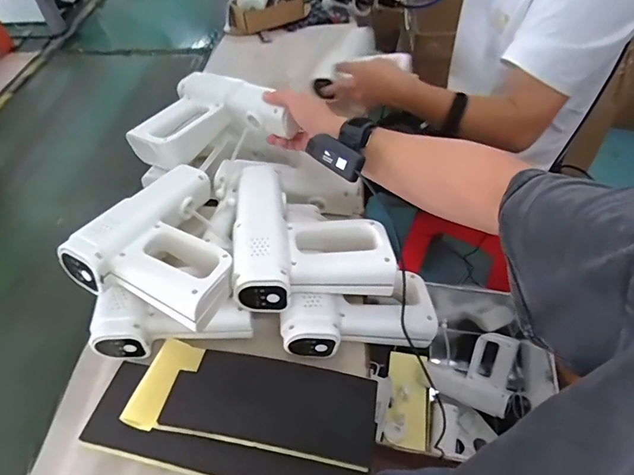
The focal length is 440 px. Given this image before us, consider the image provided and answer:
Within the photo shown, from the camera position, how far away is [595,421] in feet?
0.922

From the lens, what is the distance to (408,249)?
1.174 meters

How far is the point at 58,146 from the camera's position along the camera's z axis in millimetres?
904

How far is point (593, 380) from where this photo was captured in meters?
0.293

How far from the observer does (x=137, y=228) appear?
514mm

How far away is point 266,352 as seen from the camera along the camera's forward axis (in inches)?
20.38

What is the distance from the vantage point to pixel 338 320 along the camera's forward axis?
49.5 cm

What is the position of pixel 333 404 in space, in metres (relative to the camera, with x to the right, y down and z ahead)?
(0.018, 0.179, 0.469)

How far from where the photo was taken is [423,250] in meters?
1.158

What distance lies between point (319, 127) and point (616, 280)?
38.6 centimetres

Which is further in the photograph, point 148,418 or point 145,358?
point 145,358

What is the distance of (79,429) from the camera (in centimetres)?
46.6

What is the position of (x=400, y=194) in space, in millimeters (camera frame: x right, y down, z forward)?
(100, -51, 521)

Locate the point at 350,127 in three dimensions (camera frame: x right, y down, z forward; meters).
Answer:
(0.041, -0.135, 0.534)

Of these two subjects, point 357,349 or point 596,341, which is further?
point 357,349

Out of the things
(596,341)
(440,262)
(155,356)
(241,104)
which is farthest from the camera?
(440,262)

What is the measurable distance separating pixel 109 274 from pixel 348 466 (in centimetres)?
32.4

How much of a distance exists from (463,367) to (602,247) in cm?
110.8

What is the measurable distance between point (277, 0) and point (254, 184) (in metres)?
0.752

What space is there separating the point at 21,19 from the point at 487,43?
117.0cm

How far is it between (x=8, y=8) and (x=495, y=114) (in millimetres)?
1234

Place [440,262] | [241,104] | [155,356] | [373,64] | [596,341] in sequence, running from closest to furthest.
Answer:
[596,341]
[155,356]
[241,104]
[373,64]
[440,262]

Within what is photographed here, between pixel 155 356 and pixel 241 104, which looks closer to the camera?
pixel 155 356
